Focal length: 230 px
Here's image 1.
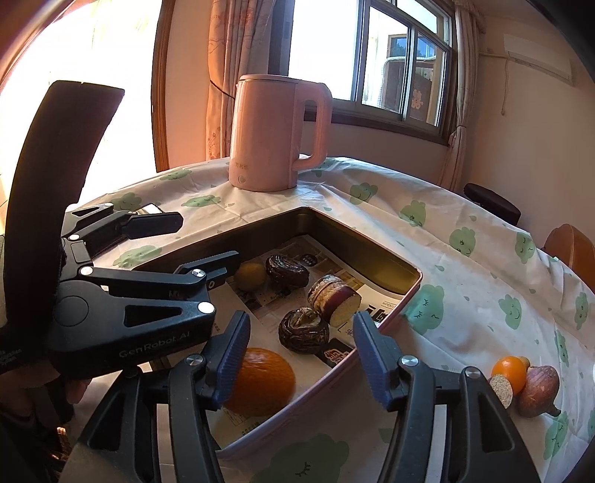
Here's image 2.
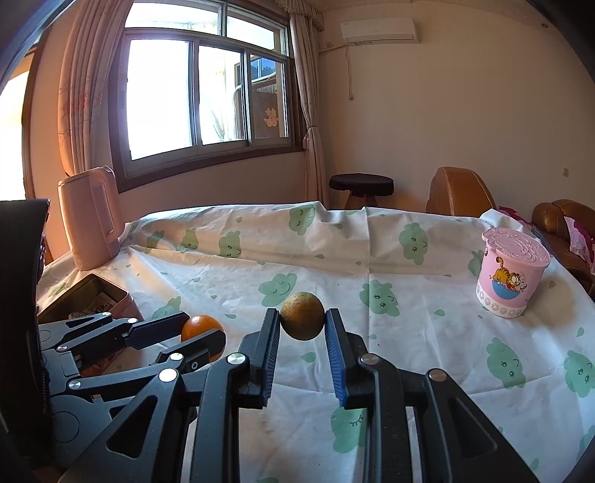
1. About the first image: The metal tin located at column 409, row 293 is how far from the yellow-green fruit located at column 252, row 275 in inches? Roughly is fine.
5
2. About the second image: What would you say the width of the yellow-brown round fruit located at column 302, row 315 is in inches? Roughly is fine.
1
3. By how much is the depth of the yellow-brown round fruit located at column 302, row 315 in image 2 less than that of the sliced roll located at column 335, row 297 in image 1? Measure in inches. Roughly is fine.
2
